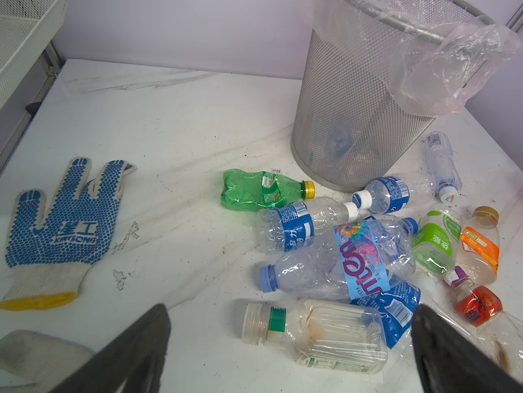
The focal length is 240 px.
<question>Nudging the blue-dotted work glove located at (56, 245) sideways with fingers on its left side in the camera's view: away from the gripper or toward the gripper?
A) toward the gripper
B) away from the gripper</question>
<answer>A</answer>
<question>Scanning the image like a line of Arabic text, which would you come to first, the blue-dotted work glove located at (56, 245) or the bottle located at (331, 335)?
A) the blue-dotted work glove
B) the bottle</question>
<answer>B</answer>
